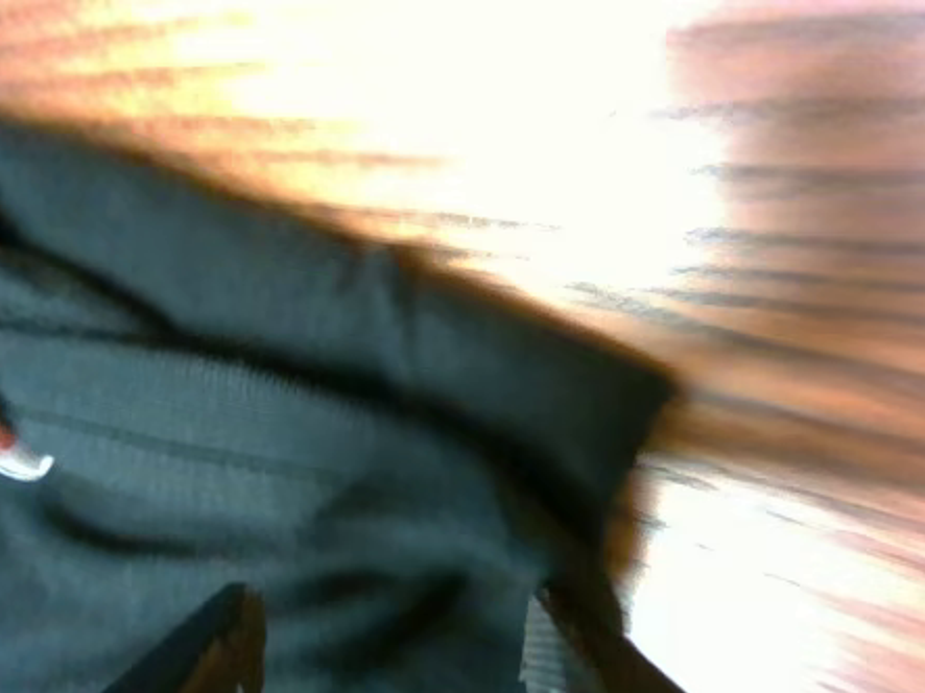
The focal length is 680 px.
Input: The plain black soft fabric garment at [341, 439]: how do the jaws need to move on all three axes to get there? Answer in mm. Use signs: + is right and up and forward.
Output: (-9, 11, 32)
